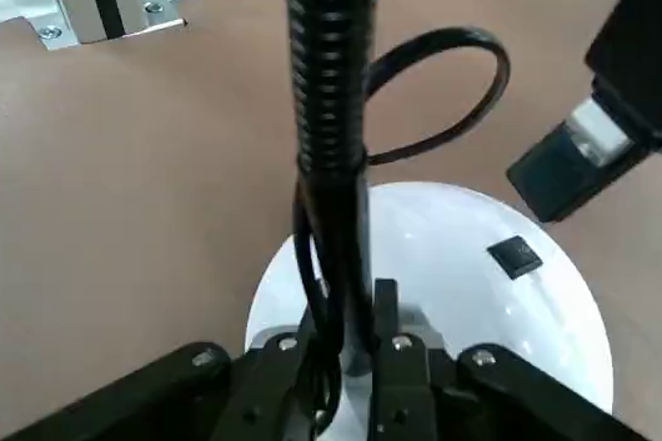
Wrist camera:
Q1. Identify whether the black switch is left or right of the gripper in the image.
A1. right

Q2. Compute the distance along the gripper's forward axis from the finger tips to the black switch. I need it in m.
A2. around 0.050 m

